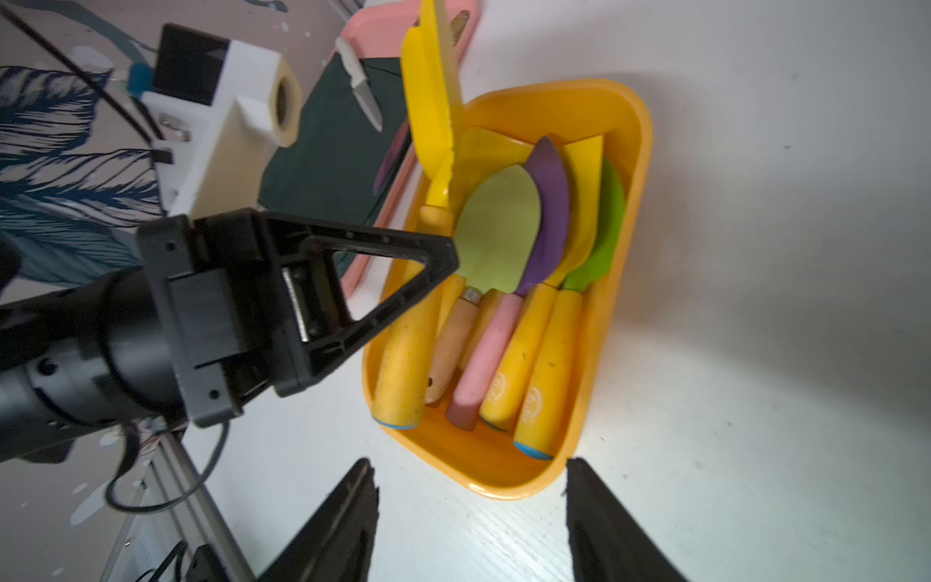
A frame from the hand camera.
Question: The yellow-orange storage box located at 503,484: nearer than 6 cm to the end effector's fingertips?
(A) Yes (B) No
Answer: (B) No

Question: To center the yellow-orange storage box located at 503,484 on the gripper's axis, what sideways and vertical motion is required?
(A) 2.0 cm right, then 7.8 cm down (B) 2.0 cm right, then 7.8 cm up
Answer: (A) 2.0 cm right, then 7.8 cm down

